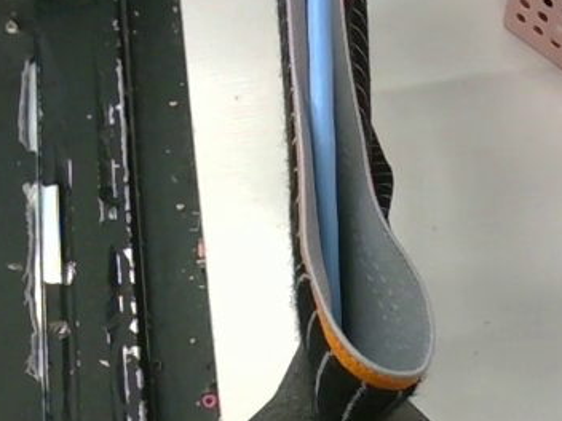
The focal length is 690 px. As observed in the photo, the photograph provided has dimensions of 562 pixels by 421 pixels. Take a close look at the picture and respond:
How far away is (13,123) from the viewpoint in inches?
19.95

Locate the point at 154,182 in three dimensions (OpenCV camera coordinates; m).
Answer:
(-0.088, -0.019, 0.501)

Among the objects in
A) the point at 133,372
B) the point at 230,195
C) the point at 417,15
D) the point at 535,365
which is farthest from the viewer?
the point at 417,15

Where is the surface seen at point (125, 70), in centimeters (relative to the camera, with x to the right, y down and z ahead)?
(-11.1, -10.0, 52.4)

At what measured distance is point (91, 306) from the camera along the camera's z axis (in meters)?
0.452

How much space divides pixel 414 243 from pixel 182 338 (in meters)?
0.163

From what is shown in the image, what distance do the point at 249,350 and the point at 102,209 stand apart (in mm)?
140

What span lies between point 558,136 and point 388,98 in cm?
11.8

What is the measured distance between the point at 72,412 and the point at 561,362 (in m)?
0.302

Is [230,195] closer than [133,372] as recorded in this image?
No

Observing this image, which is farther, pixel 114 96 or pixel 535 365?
pixel 114 96

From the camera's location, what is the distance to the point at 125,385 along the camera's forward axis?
430mm

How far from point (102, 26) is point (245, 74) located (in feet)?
0.371

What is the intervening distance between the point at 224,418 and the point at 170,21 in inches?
11.81

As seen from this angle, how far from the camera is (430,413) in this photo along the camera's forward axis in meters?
0.403

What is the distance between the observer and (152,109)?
52.1 centimetres

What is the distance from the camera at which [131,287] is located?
45.4 centimetres

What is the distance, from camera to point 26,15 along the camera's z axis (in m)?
0.539

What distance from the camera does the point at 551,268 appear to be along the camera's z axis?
426 millimetres

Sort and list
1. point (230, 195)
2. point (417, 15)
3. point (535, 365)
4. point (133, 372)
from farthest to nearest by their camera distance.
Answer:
point (417, 15)
point (230, 195)
point (133, 372)
point (535, 365)

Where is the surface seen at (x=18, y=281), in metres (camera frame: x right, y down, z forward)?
(-0.169, 0.047, 0.462)

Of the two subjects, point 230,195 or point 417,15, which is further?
point 417,15

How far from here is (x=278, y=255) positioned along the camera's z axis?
0.452 metres
